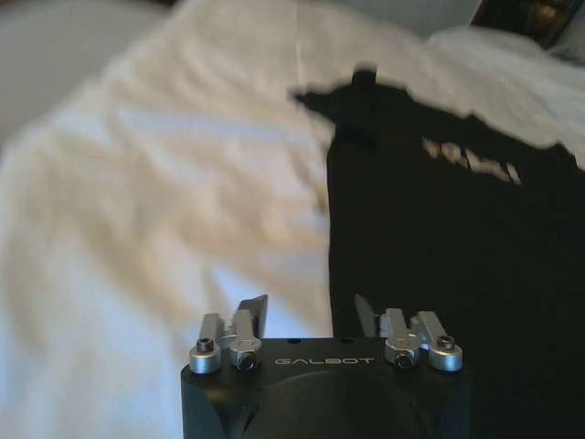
Query: Camera-to-shirt seen at [439, 238] range? Tell me briefly.
Result: Roughly 394 millimetres from the viewpoint.
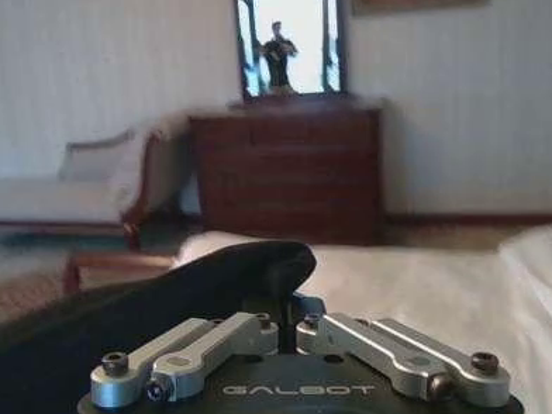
Query: Camera-to-dark dresser seen at [287, 169] range? Tell me briefly.
Result: Roughly 3284 millimetres from the viewpoint.
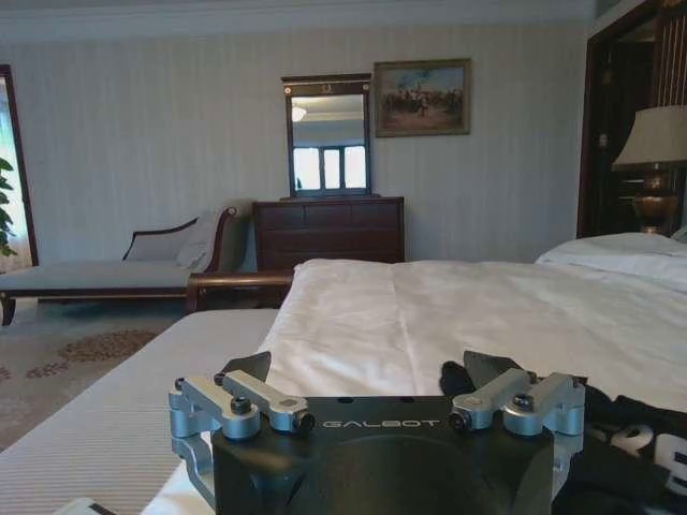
Query: Camera-to-point at [428, 150] range? Tell me briefly.
Result: Roughly 3594 millimetres from the viewpoint.
